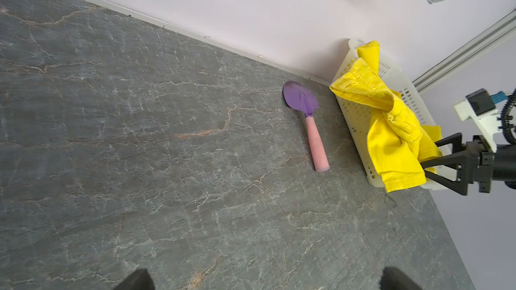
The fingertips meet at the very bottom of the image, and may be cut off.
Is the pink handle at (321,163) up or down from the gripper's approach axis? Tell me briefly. Move the gripper down.
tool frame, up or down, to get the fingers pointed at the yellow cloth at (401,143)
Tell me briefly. You'd move down.
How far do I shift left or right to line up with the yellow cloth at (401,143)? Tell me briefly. I'd say 9.3 inches to the right.
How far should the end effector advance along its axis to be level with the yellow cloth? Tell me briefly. It's 11.5 inches.
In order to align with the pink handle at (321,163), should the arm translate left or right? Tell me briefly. Right, that's it.
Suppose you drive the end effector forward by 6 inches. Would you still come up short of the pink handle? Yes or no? Yes.
